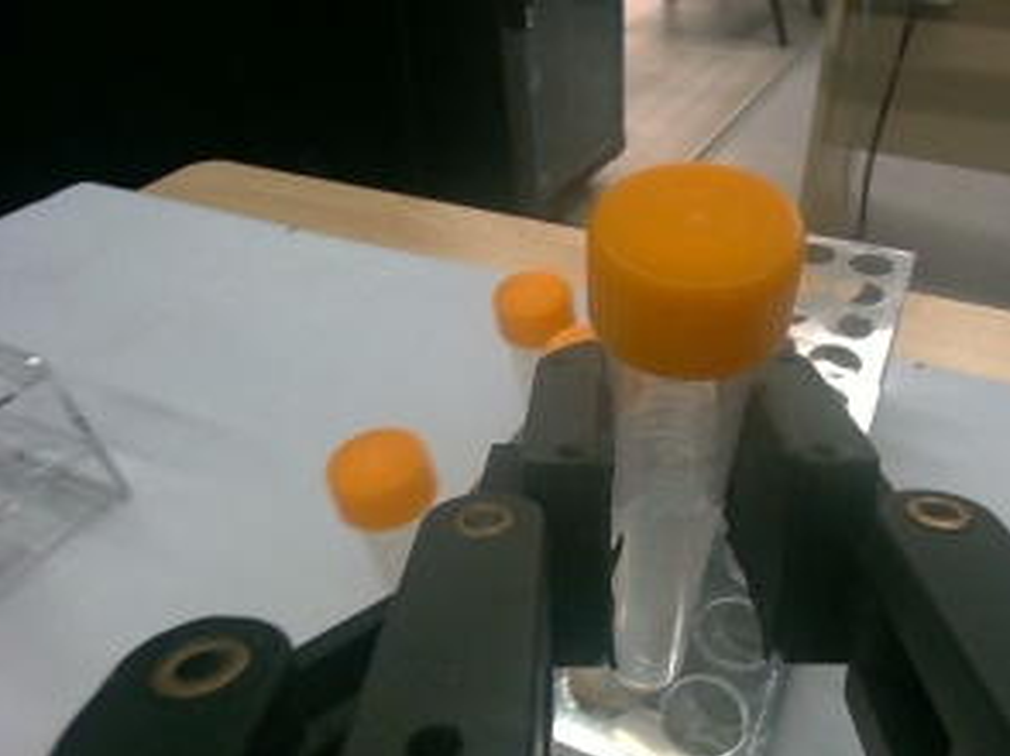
camera range to the orange-capped tube seen at (379,465): 0.152 m
camera range to the orange screw cap seen at (699,238): 0.061 m
required jaw opening for the orange screw cap seen at (699,238): 0.017 m
